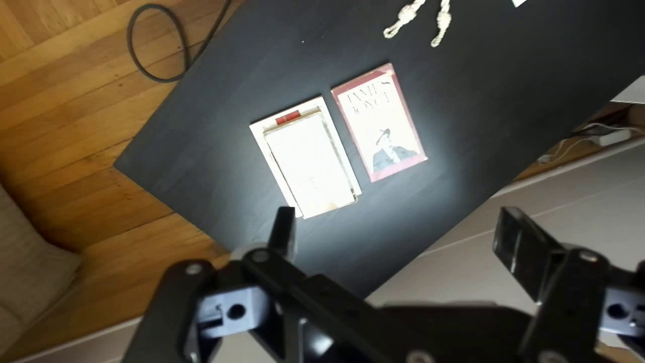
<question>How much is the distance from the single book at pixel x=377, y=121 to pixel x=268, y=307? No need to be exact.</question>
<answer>55 cm</answer>
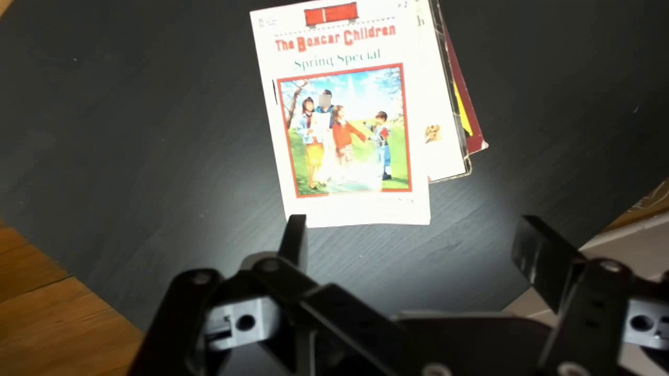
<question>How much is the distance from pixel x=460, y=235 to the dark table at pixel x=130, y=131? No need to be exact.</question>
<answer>35 cm</answer>
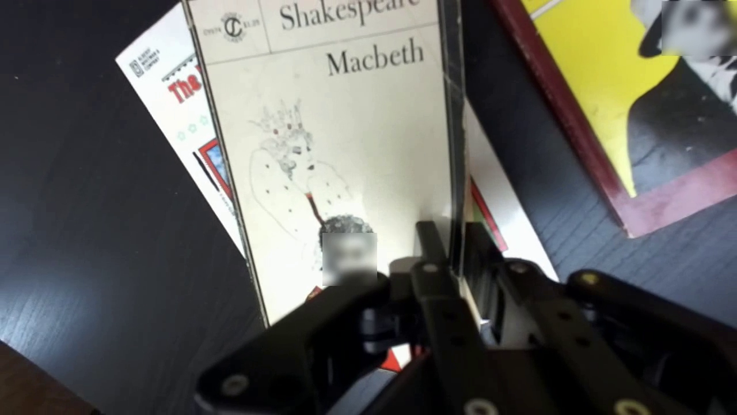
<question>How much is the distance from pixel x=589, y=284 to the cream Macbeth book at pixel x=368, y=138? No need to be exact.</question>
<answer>10 cm</answer>
